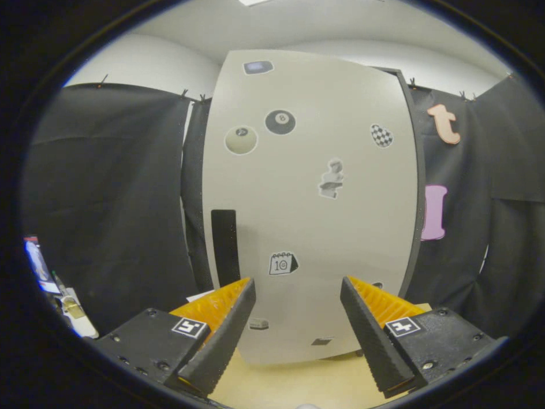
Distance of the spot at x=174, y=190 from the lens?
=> 993 millimeters
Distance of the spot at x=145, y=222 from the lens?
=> 857 millimeters
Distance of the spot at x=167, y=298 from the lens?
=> 876 millimeters
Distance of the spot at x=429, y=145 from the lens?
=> 630 millimeters
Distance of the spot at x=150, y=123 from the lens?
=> 866 millimeters
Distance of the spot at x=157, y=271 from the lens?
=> 867 millimeters
